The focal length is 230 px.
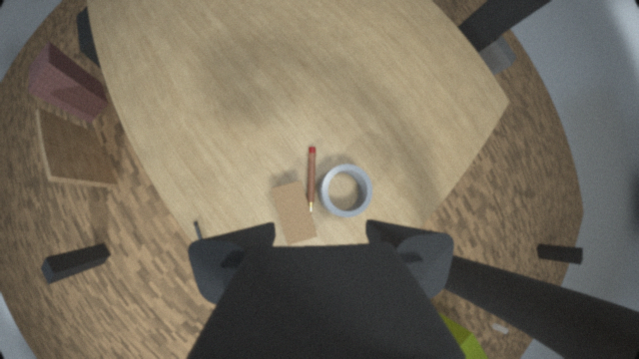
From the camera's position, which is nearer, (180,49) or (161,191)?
(161,191)

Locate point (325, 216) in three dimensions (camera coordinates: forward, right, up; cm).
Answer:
(44.1, 1.3, -7.4)

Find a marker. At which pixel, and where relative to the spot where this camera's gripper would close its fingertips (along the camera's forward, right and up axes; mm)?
(311, 177), offset (276, -17, 39)

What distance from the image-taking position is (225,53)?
0.428 m

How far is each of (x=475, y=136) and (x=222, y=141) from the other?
669 mm

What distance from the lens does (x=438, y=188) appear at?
1.641 ft

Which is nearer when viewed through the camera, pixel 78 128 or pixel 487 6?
pixel 487 6

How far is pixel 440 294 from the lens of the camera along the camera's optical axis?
149.1 centimetres

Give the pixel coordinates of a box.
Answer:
[294,212]

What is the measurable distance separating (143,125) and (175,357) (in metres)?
1.738

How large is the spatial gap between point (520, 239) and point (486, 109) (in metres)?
2.288

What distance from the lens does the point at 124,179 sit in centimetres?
112.2

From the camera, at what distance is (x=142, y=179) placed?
115.3 centimetres

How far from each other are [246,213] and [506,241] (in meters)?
2.509

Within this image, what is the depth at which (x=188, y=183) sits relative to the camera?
394mm

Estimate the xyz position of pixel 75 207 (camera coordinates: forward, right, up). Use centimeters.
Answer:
(99.1, -189.0, -22.0)

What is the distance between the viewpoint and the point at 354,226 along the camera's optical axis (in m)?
0.451

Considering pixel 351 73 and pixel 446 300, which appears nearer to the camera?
pixel 351 73

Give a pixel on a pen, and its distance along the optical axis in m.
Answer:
(198, 229), 0.383 m

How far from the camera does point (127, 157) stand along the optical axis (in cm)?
113.7
